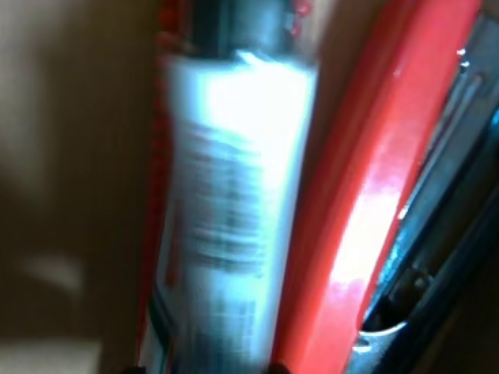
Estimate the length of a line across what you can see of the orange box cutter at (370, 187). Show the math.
Actual span ~ 1.8 cm
Edge pixels: (318, 168), (406, 201)
Span in the image = sqrt((406 - 318)**2 + (201 - 168)**2) = 94 px
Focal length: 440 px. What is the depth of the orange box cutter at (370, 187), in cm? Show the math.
Distance from the camera = focal length * actual span / span in the image = 440 * 1.8 / 94 = 8.4 cm
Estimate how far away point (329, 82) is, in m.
0.093
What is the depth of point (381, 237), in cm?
8.9
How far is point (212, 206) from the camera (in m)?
0.070
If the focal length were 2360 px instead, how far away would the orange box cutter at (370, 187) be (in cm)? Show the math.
Distance from the camera = focal length * actual span / span in the image = 2360 * 1.8 / 94 = 45.2 cm
